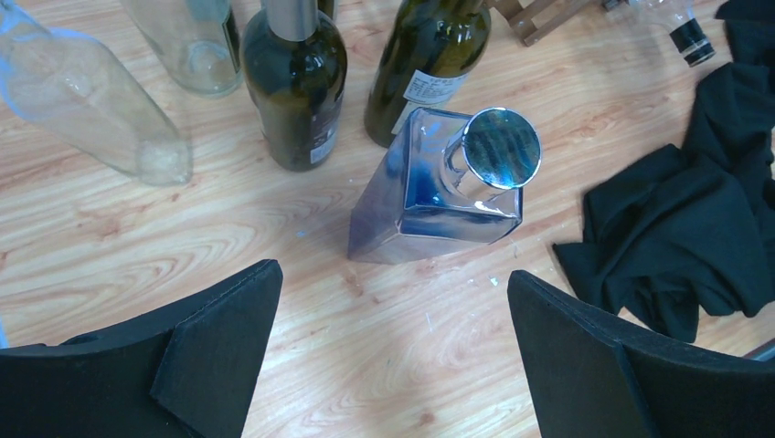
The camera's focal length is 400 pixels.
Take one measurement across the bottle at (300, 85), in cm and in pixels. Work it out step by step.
True span: about 6.6 cm
Opposite edges: (248, 85), (344, 85)
Span in pixels = 344 - 248 = 96 px
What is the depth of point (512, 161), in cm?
15.1
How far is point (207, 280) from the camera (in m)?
0.409
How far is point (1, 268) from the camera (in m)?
0.373
